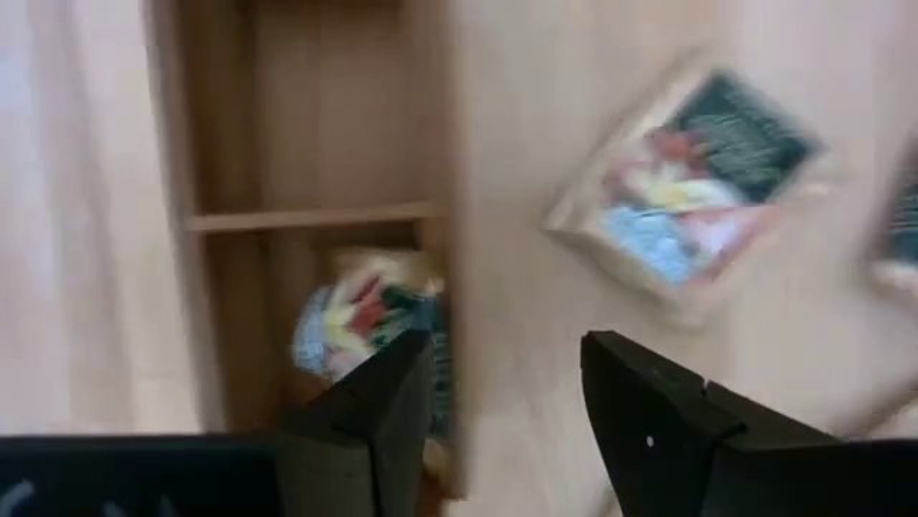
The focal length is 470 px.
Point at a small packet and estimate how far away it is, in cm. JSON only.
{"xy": [680, 193], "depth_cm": 15.6}
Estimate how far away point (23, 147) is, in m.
0.19
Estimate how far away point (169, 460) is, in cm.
3.6
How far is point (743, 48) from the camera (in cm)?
15.6
